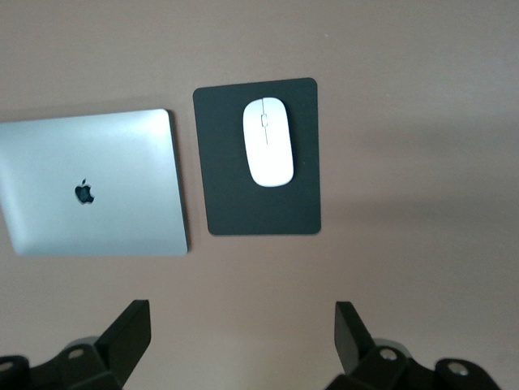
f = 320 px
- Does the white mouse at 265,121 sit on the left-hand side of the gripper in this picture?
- no
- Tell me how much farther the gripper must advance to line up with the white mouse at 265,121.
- 24.1 centimetres in the pointing direction.
